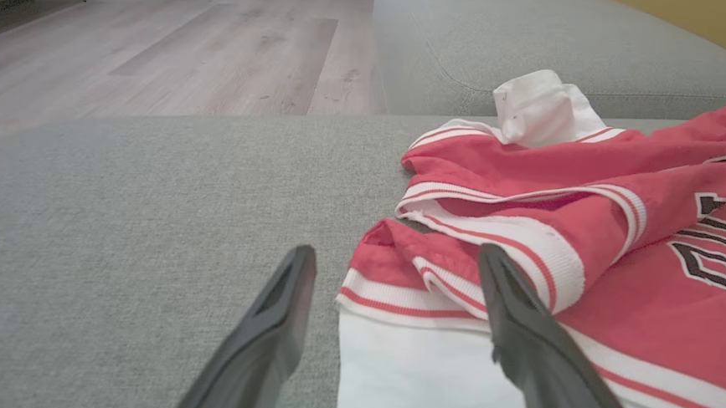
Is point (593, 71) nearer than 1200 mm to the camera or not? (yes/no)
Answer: Yes.
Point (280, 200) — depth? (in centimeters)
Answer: 23.3 cm.
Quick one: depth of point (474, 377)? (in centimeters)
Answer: 13.5 cm.
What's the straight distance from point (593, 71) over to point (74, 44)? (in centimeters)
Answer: 197.6 cm.
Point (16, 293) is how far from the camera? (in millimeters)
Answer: 184 mm.
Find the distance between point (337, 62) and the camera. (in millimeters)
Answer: 1613 mm.
